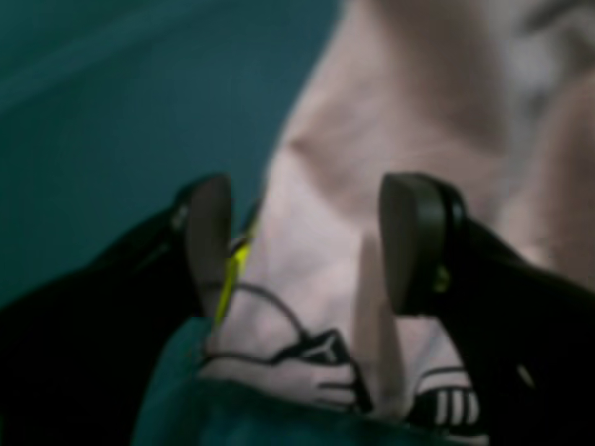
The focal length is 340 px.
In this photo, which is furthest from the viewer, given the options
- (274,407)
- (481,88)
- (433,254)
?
(274,407)

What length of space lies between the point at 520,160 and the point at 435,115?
0.155ft

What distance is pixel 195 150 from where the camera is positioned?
137 mm

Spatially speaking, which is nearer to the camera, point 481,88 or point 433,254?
point 433,254

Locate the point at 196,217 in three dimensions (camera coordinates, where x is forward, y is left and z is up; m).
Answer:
(0.084, 0.025, 0.001)

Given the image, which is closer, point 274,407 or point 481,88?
point 481,88

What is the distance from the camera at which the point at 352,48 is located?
0.114 metres

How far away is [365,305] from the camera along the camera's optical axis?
13.9 centimetres

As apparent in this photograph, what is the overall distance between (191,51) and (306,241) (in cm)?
8.3

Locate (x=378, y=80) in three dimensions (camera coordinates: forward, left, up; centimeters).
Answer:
(11.7, -2.8, 5.0)

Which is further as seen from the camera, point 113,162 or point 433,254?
point 113,162

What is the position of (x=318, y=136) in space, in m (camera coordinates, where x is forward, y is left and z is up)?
(0.120, -0.008, 0.031)

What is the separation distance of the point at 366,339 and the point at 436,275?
7.1 cm

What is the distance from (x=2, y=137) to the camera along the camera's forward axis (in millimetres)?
129

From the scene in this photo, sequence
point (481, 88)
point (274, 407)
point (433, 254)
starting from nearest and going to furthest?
point (433, 254) < point (481, 88) < point (274, 407)

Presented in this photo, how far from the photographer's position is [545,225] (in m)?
0.148

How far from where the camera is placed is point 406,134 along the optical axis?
0.123 m

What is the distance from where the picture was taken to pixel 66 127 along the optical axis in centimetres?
13.1

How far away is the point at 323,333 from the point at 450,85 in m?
0.104

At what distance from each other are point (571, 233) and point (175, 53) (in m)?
0.184

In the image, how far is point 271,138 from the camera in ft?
0.453

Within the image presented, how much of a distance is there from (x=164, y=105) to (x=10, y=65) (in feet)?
0.173

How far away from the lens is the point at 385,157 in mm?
125
